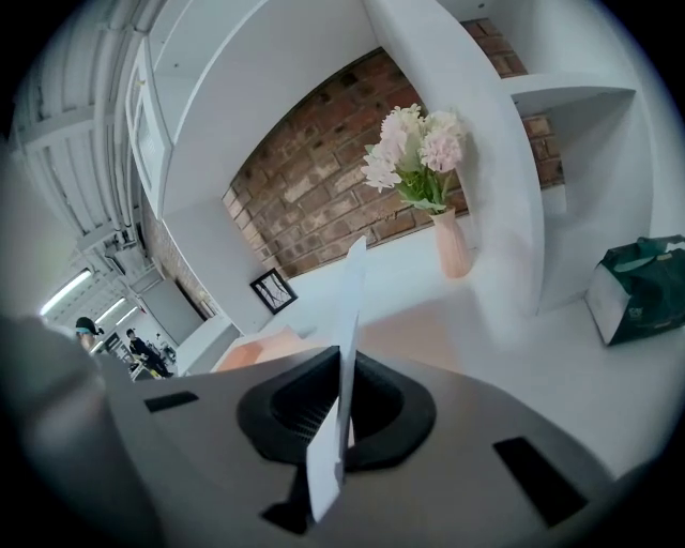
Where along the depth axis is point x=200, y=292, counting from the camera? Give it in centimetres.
89.1 cm

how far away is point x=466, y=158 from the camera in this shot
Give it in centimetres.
18.3 cm

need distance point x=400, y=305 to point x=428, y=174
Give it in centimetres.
23.6 cm

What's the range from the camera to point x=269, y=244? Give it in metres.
0.665 m

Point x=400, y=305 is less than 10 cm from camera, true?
no

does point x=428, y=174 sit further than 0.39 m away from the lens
no

